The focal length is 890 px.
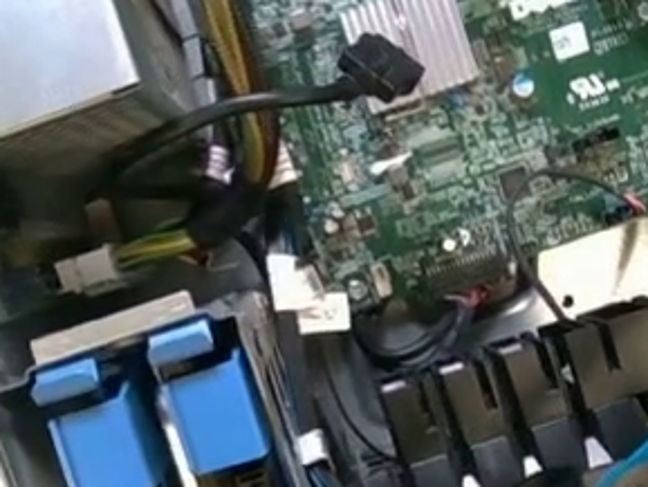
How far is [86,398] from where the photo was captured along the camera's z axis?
0.227 meters

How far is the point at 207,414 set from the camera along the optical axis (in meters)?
0.225

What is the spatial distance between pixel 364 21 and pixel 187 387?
0.183m

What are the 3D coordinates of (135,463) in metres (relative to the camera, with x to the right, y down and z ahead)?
(-0.050, 0.058, 0.225)

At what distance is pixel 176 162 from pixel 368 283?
0.092 metres

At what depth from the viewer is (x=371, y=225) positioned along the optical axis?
36.1 centimetres

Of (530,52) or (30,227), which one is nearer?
(30,227)

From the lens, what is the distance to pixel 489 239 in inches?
14.32

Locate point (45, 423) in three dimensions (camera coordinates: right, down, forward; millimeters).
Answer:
(-75, 48, 230)

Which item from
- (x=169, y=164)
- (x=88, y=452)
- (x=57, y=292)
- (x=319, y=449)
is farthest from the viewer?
(x=169, y=164)

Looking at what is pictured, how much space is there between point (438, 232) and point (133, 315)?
170mm

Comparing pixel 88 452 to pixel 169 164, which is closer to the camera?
pixel 88 452

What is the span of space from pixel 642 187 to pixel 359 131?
0.375 ft

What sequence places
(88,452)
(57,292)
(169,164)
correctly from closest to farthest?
(88,452) → (57,292) → (169,164)

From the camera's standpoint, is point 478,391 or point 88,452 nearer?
point 88,452

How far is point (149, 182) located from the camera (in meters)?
0.333

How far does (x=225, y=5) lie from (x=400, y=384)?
0.134m

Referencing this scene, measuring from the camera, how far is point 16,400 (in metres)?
0.226

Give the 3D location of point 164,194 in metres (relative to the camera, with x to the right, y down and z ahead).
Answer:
(-0.061, -0.019, 0.338)

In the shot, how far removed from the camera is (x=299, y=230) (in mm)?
311

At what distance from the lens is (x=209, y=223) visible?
0.293 metres

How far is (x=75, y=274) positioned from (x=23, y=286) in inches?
1.29

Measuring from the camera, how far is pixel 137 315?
0.224 m
